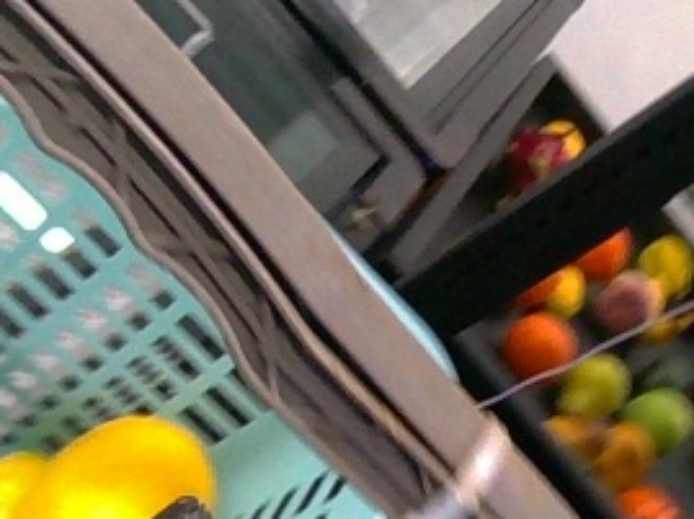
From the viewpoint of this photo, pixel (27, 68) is 6 inches away.
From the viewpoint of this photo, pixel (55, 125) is 7 inches away.
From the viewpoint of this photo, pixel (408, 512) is 7 inches away.
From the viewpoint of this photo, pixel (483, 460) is 7 inches away.
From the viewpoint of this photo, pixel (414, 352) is 7 inches away.
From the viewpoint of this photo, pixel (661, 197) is 30 inches away.
